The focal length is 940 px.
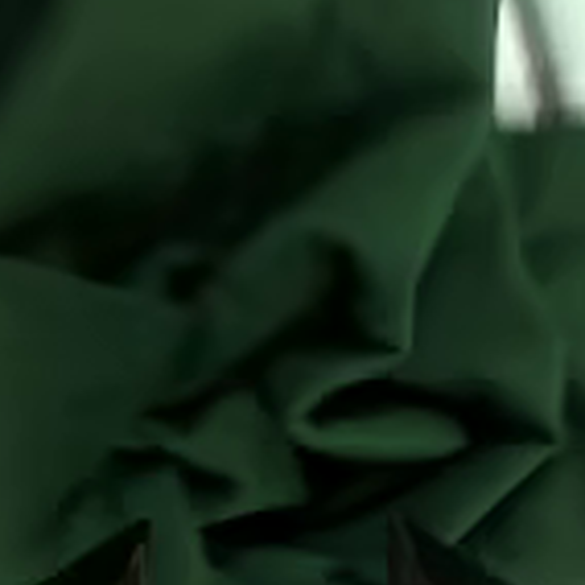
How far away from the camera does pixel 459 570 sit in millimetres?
163

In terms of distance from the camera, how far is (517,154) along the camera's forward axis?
0.30 metres

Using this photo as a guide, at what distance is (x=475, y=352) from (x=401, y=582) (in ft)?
0.35

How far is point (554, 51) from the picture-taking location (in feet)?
0.98

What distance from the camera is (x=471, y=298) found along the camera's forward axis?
0.28m

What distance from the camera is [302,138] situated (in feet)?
0.86

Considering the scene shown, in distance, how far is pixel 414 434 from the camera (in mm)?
268

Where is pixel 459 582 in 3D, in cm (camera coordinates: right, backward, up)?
(2.8, -15.7, -4.9)

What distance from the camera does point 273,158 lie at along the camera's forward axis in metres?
0.26

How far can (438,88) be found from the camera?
0.859 ft

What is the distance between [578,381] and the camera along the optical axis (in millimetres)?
291

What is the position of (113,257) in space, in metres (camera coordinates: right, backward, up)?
(-0.049, -0.259, 0.010)

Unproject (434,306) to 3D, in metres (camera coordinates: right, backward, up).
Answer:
(0.041, -0.276, -0.004)
